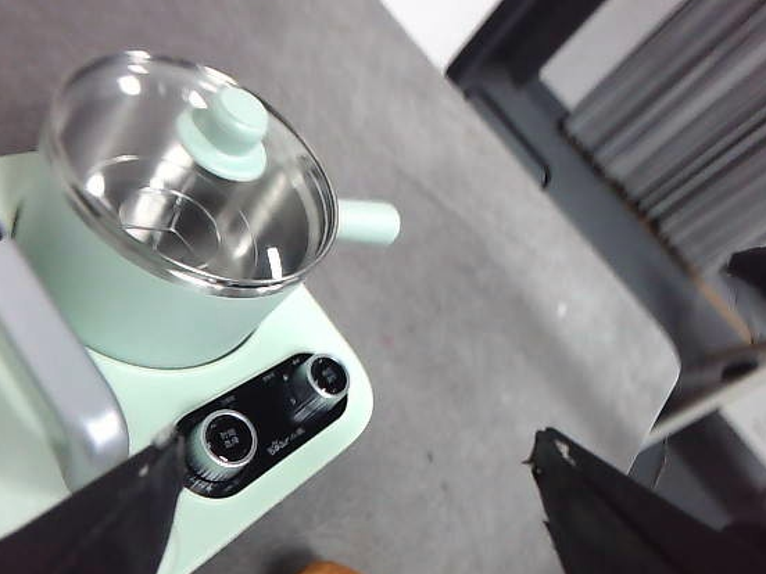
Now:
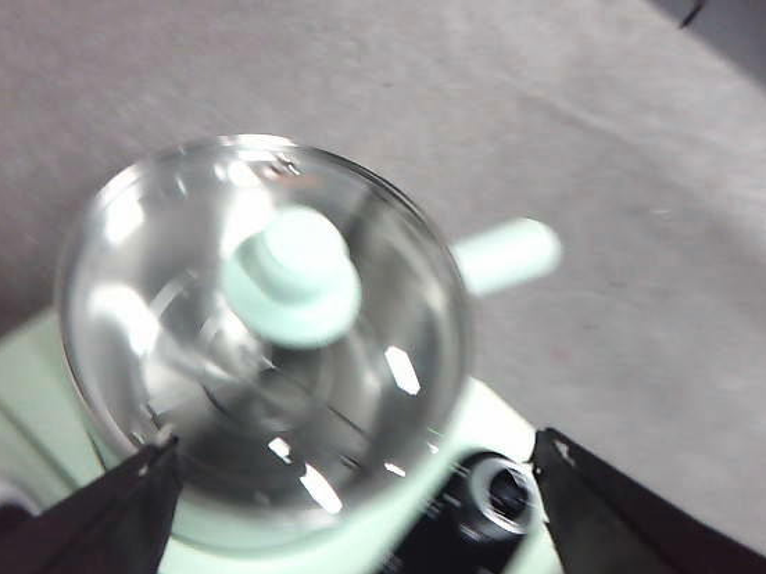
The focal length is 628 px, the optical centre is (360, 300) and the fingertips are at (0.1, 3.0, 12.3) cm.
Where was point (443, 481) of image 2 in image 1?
[278, 362]
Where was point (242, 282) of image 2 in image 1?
[193, 130]
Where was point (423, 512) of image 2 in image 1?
[257, 375]
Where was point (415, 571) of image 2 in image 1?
[243, 408]
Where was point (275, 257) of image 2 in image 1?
[226, 107]
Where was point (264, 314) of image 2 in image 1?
[204, 148]
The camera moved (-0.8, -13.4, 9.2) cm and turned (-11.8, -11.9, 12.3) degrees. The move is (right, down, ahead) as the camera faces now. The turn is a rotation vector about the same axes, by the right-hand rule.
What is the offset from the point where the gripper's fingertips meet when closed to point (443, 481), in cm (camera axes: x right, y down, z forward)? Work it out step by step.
Same point in image 1: (278, 362)
Lens distortion: small
Corrected for the turn = (278, 362) rotated by (11.8, 11.9, -12.3) degrees = (410, 235)
Shift in y = 235 - 481 = -246 px
Pixels from centre = 235 - 300 = -65 px
Depth = (focal length * move down - pixels from centre * move ahead) / shift = (628 * (-13.4) - (-65) * 9.2) / (-246) = (-8415.2 - (-598)) / (-246) = -7817.2 / (-246) = 31.8 cm
Right of the camera = (x - centre x) * depth / focal length = (443 - 360) * 31.8 / 628 = 4.2 cm
Down from the camera = (y - centre y) * depth / focal length = (481 - 300) * 31.8 / 628 = 9.2 cm
From the fingertips = (right, down, depth) - fingertips = (4.2, 9.2, 31.8) - (0.1, 3.0, 12.3) = (4.1, 6.2, 19.5) cm
Would the fingertips close on that exact spot? no
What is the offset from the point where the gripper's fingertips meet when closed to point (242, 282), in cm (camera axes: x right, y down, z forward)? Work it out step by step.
Same point in image 1: (193, 130)
Lens distortion: small
Corrected for the turn = (193, 130) rotated by (11.8, 11.9, -12.3) degrees = (272, 20)
Shift in y = 20 - 282 = -262 px
Pixels from centre = 20 - 300 = -280 px
Depth = (focal length * move down - pixels from centre * move ahead) / shift = (628 * (-13.4) - (-280) * 9.2) / (-262) = (-8415.2 - (-2576)) / (-262) = -5839.2 / (-262) = 22.3 cm
Right of the camera = (x - centre x) * depth / focal length = (242 - 360) * 22.3 / 628 = -4.2 cm
Down from the camera = (y - centre y) * depth / focal length = (282 - 300) * 22.3 / 628 = -0.6 cm
From the fingertips = (right, down, depth) - fingertips = (-4.2, -0.6, 22.3) - (0.1, 3.0, 12.3) = (-4.3, -3.6, 10.0) cm
Would the fingertips close on that exact spot? no
